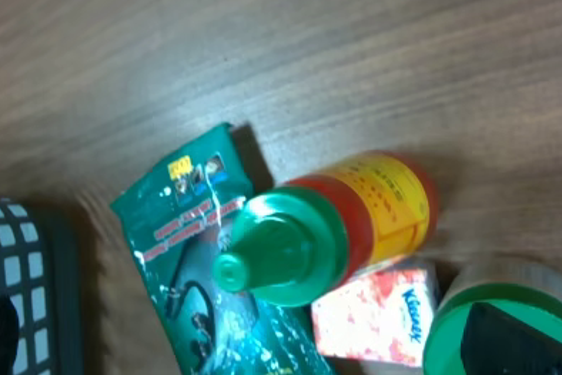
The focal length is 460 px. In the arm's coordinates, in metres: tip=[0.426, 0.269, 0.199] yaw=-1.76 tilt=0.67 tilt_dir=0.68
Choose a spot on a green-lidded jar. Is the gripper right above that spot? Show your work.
Green-lidded jar: pixel (508, 283)
Spot straight below the gripper: (341, 260)
Offset right in the image ≈ 0.046 m
Offset up in the image ≈ -0.021 m
Image right, in the arm's axes = (cos(yaw), sin(yaw)) = (cos(-1.76), sin(-1.76)) = (-0.188, -0.982)
Image up, in the arm's axes = (-sin(yaw), cos(yaw)) = (0.982, -0.188)
Move = offset right × image right + offset up × image up = 0.046 × (-0.188, -0.982) + (-0.021) × (0.982, -0.188) = (-0.029, -0.041) m
Target = tip + move = (0.426, 0.269) + (-0.029, -0.041) = (0.397, 0.228) m
Distance to move = √((-0.029)² + (-0.041)²) = 0.050 m
Lined up (within 0.02 m)? 0.050 ≥ 0.02, so no
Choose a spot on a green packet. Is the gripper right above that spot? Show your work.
Green packet: pixel (254, 368)
Spot straight below the gripper: (341, 260)
Offset right in the image ≈ -0.106 m
Offset up in the image ≈ -0.116 m
Image right, in the arm's axes = (cos(yaw), sin(yaw)) = (cos(-1.76), sin(-1.76)) = (-0.188, -0.982)
Image up, in the arm's axes = (-sin(yaw), cos(yaw)) = (0.982, -0.188)
Move = offset right × image right + offset up × image up = -0.106 × (-0.188, -0.982) + (-0.116) × (0.982, -0.188) = (-0.094, 0.126) m
Target = tip + move = (0.426, 0.269) + (-0.094, 0.126) = (0.332, 0.395) m
Distance to move = √((-0.094)² + 0.126²) = 0.157 m
Lined up (within 0.02 m)? 0.157 ≥ 0.02, so no
